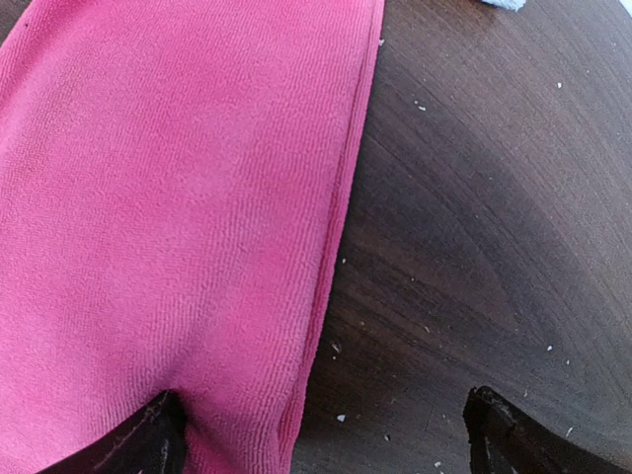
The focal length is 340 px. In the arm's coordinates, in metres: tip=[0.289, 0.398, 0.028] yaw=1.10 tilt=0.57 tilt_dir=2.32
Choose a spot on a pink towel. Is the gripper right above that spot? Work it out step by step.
Pink towel: pixel (181, 135)
Spot straight below the gripper: (316, 397)
Offset right in the image ≈ -0.043 m
Offset up in the image ≈ 0.085 m
Image right, in the arm's axes = (cos(yaw), sin(yaw)) = (cos(1.10), sin(1.10)) = (0.454, 0.891)
Image up, in the arm's axes = (-sin(yaw), cos(yaw)) = (-0.891, 0.454)
Move = offset right × image right + offset up × image up = -0.043 × (0.454, 0.891) + 0.085 × (-0.891, 0.454) = (-0.095, 0.000) m
New position = tip + move = (0.289, 0.398) + (-0.095, 0.000) = (0.194, 0.398) m
Distance to move = √((-0.095)² + 0.000²) = 0.095 m
Lined up (within 0.02 m)? 0.095 ≥ 0.02, so no
